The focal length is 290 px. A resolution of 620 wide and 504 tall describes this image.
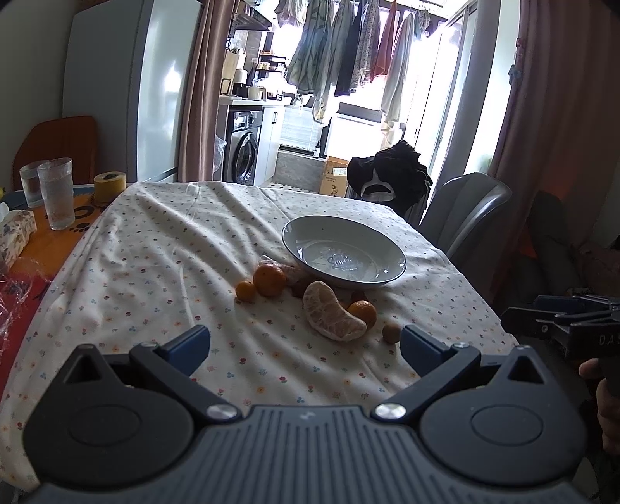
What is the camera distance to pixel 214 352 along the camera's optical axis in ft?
0.900

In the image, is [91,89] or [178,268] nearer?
[178,268]

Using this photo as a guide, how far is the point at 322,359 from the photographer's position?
29.4 centimetres

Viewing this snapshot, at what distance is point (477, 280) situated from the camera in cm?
127.4

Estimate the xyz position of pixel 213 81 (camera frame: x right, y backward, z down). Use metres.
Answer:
(-0.449, -1.167, -0.866)

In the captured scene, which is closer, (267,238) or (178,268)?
(178,268)

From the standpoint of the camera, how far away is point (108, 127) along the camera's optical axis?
85.6cm

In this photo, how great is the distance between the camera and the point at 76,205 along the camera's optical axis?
0.476 meters

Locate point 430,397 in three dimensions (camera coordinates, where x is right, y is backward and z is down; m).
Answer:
(0.032, -0.063, 0.036)

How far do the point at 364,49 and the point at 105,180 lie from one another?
201.2 centimetres

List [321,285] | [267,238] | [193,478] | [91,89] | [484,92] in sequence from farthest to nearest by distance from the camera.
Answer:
[484,92] > [91,89] > [267,238] > [321,285] > [193,478]

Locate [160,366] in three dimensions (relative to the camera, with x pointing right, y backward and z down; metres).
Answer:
(-0.044, -0.074, 0.032)

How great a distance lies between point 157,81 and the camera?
0.864 metres

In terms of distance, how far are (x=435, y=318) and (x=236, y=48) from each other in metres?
2.872

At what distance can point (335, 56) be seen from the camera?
5.864 ft

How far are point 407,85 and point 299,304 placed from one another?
2208 mm

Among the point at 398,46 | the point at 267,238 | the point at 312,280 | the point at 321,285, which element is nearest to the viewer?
the point at 321,285

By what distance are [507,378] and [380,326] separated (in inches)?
11.76

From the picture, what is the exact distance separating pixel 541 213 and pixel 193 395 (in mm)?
1670

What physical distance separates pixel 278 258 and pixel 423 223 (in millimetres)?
1069

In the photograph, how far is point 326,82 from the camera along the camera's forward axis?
6.255 feet

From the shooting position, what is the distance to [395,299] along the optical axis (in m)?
0.410

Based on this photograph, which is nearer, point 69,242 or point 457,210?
point 69,242
